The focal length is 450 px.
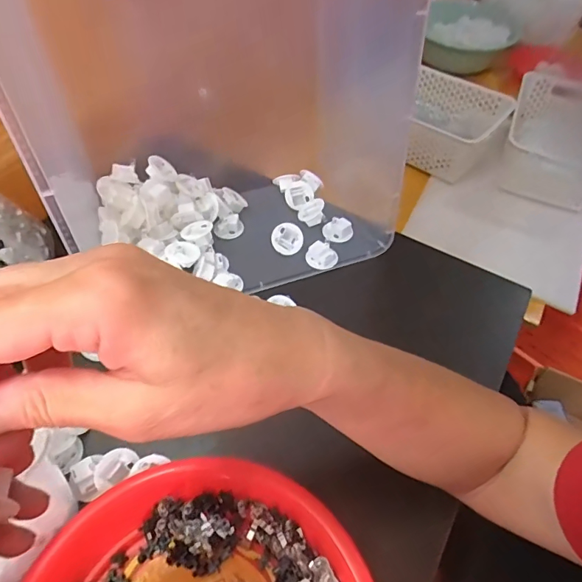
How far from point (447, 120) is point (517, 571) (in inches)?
35.01

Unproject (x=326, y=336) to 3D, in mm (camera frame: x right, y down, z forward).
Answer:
(15, 19, 189)

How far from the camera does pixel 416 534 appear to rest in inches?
12.69

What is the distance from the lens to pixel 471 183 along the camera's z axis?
0.958 metres

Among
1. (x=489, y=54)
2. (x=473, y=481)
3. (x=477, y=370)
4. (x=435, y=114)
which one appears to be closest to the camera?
(x=473, y=481)

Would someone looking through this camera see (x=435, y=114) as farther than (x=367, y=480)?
Yes

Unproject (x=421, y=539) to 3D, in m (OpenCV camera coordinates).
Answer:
(0.094, 0.179, 0.321)

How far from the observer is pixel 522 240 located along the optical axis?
884 millimetres

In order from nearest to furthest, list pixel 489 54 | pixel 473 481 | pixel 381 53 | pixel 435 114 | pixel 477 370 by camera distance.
1. pixel 473 481
2. pixel 381 53
3. pixel 477 370
4. pixel 435 114
5. pixel 489 54

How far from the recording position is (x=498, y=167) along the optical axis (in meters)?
0.913

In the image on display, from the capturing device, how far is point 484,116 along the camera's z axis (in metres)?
0.952

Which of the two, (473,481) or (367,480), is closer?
(473,481)

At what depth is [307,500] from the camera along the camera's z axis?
0.315 metres

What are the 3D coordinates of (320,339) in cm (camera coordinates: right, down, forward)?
(1.2, 2.0, 18.5)

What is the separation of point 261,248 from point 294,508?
26.2 centimetres

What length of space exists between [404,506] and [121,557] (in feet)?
0.670

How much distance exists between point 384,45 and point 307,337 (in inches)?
12.40

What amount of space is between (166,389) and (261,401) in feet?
0.116

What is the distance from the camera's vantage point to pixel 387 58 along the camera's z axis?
386 millimetres

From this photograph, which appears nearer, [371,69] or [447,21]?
[371,69]

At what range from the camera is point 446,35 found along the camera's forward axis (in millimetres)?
1286

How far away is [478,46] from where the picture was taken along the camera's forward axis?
1224mm
